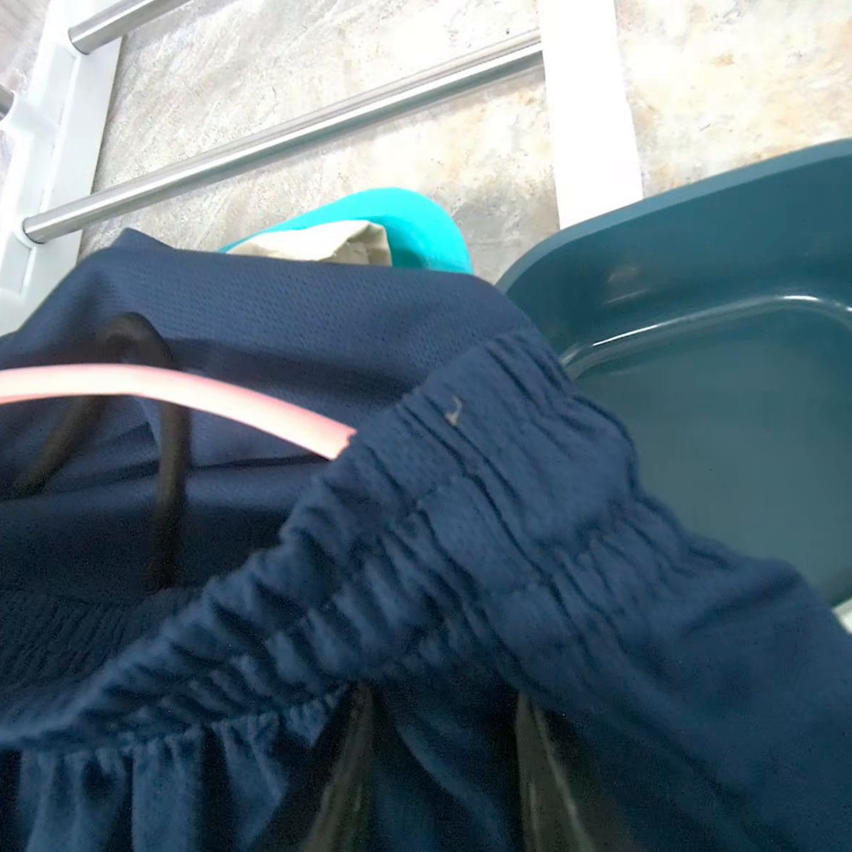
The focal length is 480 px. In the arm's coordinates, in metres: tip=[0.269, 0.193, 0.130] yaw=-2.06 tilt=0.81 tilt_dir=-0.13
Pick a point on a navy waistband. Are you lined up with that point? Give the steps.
Navy waistband: at (468, 478)
Spot straight below the gripper: (459, 708)
Gap right in the image ≈ 0.011 m
Gap up in the image ≈ 0.037 m
Image right, in the arm's axes = (cos(yaw), sin(yaw)) = (cos(-2.06), sin(-2.06)) = (-0.470, -0.883)
Image up, in the arm's axes = (-sin(yaw), cos(yaw)) = (0.883, -0.470)
Move = gap right * image right + gap up * image up = 0.011 * (-0.470, -0.883) + 0.037 * (0.883, -0.470) = (0.028, -0.027) m
Target = tip + move = (0.269, 0.193) + (0.028, -0.027) = (0.297, 0.166) m
Length of the move = sqrt(0.028^2 + (-0.027)^2) = 0.039 m
Lined up (within 0.02 m)? 0.039 >= 0.02, so no
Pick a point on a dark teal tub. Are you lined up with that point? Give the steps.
Dark teal tub: at (843, 225)
Spot straight below the gripper: (459, 708)
Gap right in the image ≈ 0.111 m
Gap up in the image ≈ 0.134 m
Image right, in the arm's axes = (cos(yaw), sin(yaw)) = (cos(-2.06), sin(-2.06)) = (-0.470, -0.883)
Image up, in the arm's axes = (-sin(yaw), cos(yaw)) = (0.883, -0.470)
Move = gap right * image right + gap up * image up = 0.111 * (-0.470, -0.883) + 0.134 * (0.883, -0.470) = (0.066, -0.161) m
Target = tip + move = (0.269, 0.193) + (0.066, -0.161) = (0.335, 0.032) m
Length of the move = sqrt(0.066^2 + (-0.161)^2) = 0.174 m
Lined up (within 0.02 m)? 0.174 >= 0.02, so no
